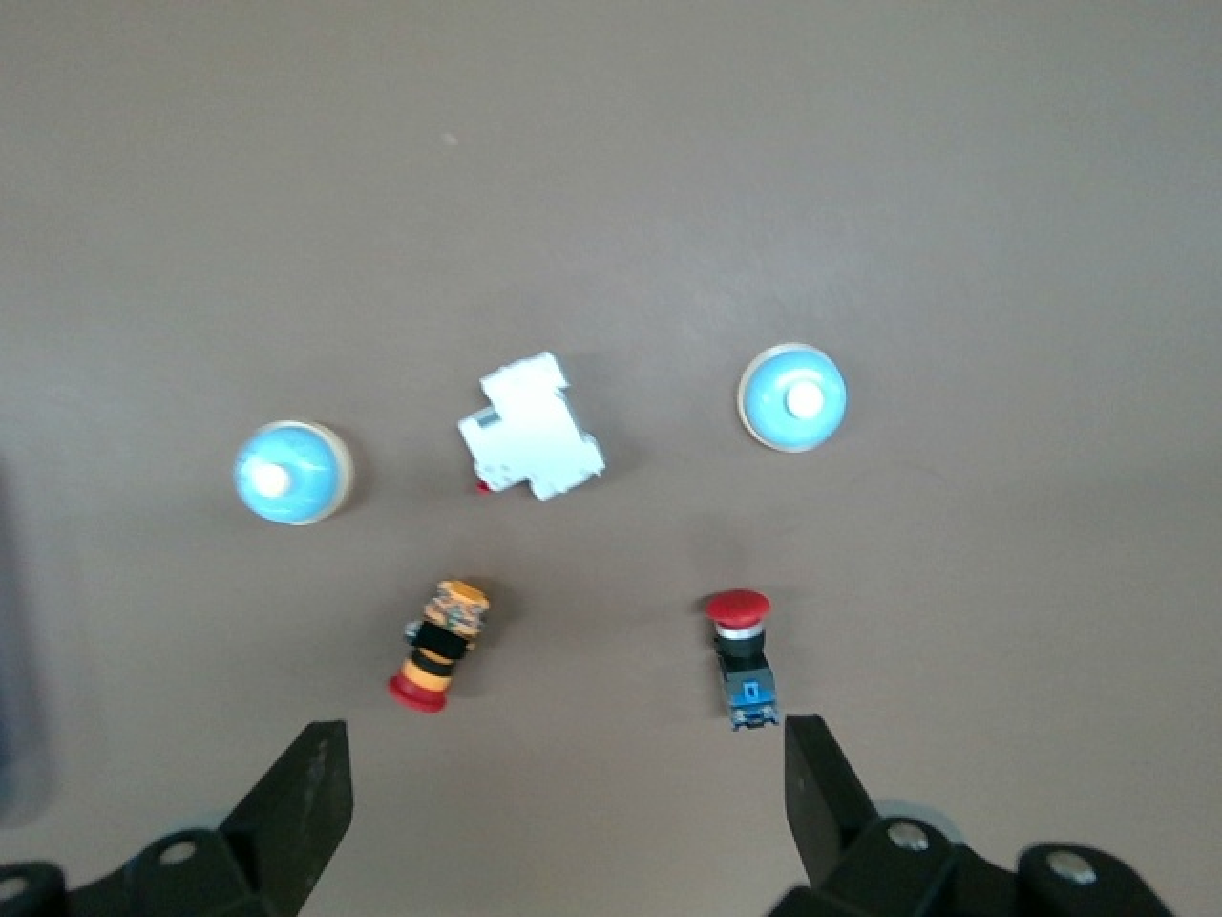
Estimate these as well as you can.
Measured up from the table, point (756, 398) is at 0.022 metres.
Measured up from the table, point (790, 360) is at 0.023 metres.
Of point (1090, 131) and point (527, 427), point (527, 427) is higher.
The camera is 0.459 metres above the table.
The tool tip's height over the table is 0.304 metres.
